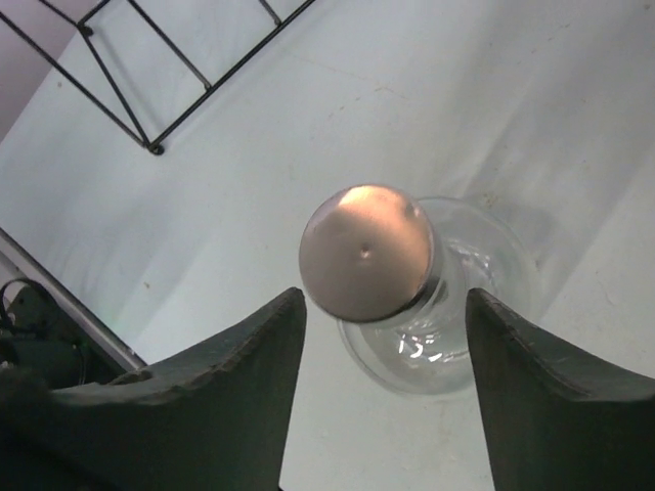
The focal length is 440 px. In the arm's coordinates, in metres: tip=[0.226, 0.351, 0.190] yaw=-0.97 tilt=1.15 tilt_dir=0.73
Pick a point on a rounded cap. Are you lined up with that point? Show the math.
Rounded cap: at (367, 253)
Spot straight below the gripper: (383, 299)
Error right in the picture ≈ 0.012 m, after correcting for the viewing angle (in raw pixels, the point is left of the landing spot)
Error up in the picture ≈ 0.004 m
Picture right, in the arm's axes = (cos(yaw), sin(yaw)) = (cos(-0.97), sin(-0.97)) = (0.565, -0.825)
Picture up, in the arm's axes = (-sin(yaw), cos(yaw)) = (0.825, 0.565)
Move = error right × picture right + error up × picture up = 0.012 × (0.565, -0.825) + 0.004 × (0.825, 0.565) = (0.010, -0.008) m
Goal = tip + move = (0.226, 0.351) + (0.010, -0.008) = (0.236, 0.343) m
Length of the move = √(0.010² + (-0.008)²) = 0.013 m
Lined up (within 0.02 m)? 0.013 < 0.02, so yes
